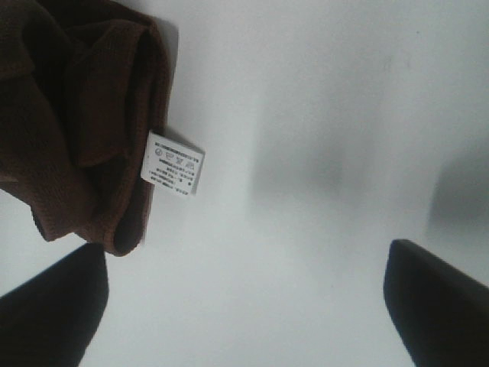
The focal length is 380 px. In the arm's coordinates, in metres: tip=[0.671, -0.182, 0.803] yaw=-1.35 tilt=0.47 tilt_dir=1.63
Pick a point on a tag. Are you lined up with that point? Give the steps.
Tag: at (173, 163)
Where the gripper would land: (298, 209)
Offset right in the image ≈ -0.064 m
Offset up in the image ≈ 0.013 m
Image right, in the arm's axes = (cos(yaw), sin(yaw)) = (cos(-1.35), sin(-1.35)) = (0.219, -0.976)
Image up, in the arm's axes = (-sin(yaw), cos(yaw)) = (0.976, 0.219)
Move = offset right · image right + offset up · image up = -0.064 · (0.219, -0.976) + 0.013 · (0.976, 0.219) = (-0.001, 0.065) m
Target = tip + move = (0.671, -0.182) + (-0.001, 0.065) = (0.670, -0.117) m
Distance to move = √((-0.001)² + 0.065²) = 0.065 m
Lined up (within 0.02 m)? 0.065 ≥ 0.02, so no
